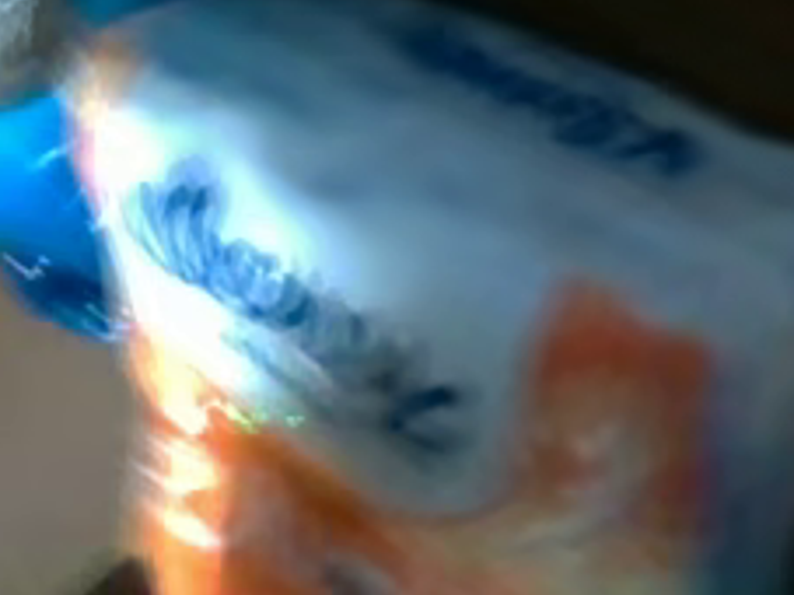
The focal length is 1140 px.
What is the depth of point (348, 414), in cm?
7.3
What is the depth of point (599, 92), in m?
0.07
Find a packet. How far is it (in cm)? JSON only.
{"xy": [501, 292], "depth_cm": 6.6}
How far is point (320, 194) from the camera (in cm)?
6.9
